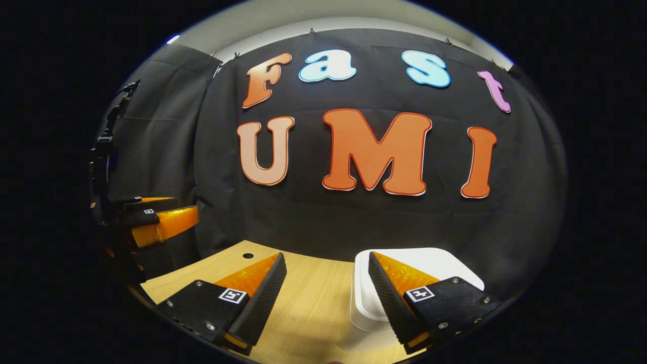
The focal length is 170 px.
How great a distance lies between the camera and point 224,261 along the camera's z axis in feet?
1.727

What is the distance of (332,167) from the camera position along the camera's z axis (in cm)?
53.8

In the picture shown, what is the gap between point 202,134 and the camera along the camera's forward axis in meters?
0.550

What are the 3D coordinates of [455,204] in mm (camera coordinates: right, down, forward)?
(476, 74, 449)

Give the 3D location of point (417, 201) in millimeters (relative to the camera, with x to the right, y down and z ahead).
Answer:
(315, 57, 491)

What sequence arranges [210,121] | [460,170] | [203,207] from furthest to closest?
1. [203,207]
2. [210,121]
3. [460,170]

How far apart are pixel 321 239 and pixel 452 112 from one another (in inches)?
29.48

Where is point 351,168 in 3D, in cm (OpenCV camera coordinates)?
(8.6, -6.6, 52.3)

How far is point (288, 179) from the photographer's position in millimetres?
605

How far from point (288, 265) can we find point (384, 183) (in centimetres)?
52.0

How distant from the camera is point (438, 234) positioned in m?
0.495

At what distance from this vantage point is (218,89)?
21.33 inches

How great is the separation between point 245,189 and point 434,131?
31.45 inches

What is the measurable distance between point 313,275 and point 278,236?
0.266 meters

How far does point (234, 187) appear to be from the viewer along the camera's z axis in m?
0.703

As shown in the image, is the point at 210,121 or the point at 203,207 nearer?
the point at 210,121

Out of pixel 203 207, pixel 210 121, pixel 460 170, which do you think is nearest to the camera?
pixel 460 170

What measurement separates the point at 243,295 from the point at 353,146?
0.501 m

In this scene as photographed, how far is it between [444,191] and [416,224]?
169 mm

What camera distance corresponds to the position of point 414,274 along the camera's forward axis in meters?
0.092

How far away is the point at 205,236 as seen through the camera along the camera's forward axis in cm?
62.4

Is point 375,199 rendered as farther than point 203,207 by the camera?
No

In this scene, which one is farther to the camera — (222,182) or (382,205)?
(222,182)
